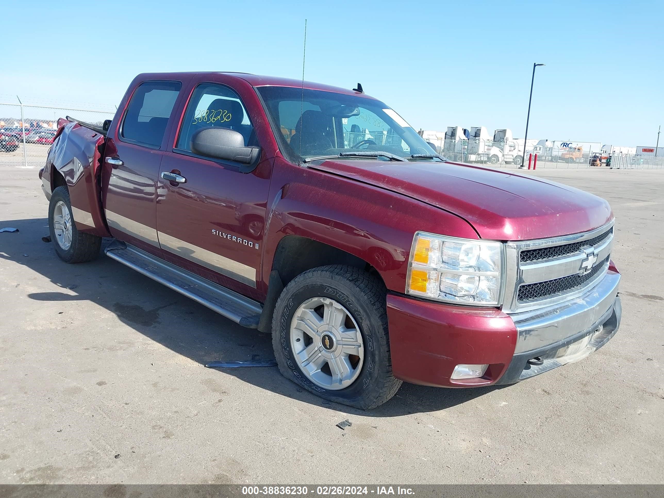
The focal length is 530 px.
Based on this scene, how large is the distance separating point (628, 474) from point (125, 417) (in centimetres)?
252

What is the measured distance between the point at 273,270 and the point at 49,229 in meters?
4.68

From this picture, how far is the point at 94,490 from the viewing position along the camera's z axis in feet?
7.34

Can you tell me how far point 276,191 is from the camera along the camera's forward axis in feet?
10.5

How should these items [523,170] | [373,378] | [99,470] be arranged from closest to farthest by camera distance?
[99,470] < [373,378] < [523,170]

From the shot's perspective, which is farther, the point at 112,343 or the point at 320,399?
the point at 112,343

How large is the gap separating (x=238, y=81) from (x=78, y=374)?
2186 millimetres

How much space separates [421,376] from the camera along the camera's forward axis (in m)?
2.65

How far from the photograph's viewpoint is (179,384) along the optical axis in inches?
126

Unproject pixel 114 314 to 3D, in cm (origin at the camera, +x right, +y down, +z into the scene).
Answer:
(-174, 53, 428)

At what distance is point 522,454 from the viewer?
267cm

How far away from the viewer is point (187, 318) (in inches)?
169

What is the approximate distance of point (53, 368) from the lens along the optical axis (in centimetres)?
332

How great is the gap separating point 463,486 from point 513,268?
1024 mm

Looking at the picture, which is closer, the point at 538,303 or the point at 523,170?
the point at 538,303

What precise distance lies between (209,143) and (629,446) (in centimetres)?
289

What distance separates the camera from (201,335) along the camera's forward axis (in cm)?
396

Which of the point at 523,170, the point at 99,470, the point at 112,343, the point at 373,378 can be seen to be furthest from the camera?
the point at 523,170

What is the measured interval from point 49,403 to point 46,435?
33cm

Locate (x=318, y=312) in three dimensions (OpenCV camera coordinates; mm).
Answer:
(-79, 376, 3158)

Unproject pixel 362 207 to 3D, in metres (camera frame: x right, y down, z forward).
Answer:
(0.16, -0.22, 2.77)

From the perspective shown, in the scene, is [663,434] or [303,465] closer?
[303,465]

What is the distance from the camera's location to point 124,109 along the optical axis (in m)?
4.79
